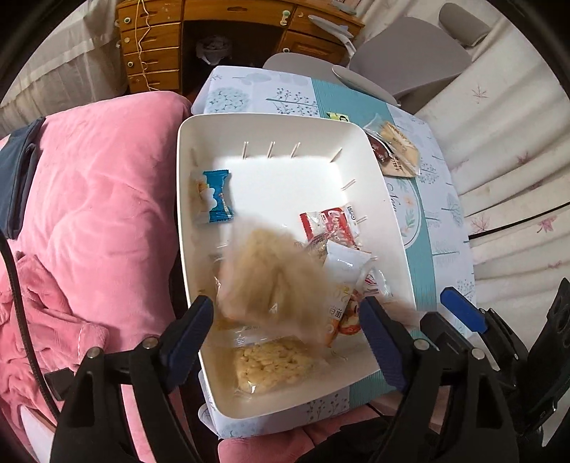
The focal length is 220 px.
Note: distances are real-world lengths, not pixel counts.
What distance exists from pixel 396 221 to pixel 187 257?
0.780 ft

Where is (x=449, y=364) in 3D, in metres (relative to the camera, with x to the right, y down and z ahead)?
(0.068, 0.051, 0.061)

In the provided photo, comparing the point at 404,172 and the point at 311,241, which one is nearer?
the point at 311,241

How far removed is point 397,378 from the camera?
2.47 inches

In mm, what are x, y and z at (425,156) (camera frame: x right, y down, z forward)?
(380, -231, 469)

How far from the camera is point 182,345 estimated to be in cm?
7.5

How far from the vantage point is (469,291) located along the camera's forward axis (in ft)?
1.367

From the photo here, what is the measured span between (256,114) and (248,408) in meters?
0.316

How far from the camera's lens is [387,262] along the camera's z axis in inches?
10.62

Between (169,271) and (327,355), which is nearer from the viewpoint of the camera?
(327,355)

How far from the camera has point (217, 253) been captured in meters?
0.263

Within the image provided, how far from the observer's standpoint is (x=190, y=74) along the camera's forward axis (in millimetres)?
954

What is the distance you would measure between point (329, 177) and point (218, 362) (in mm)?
304

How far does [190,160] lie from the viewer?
0.814 feet

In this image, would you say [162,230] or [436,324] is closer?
[436,324]

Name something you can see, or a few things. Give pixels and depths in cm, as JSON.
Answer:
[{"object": "white bin", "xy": [271, 132], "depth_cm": 26.4}]

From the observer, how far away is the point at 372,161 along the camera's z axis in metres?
0.268

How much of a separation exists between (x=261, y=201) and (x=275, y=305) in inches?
5.77
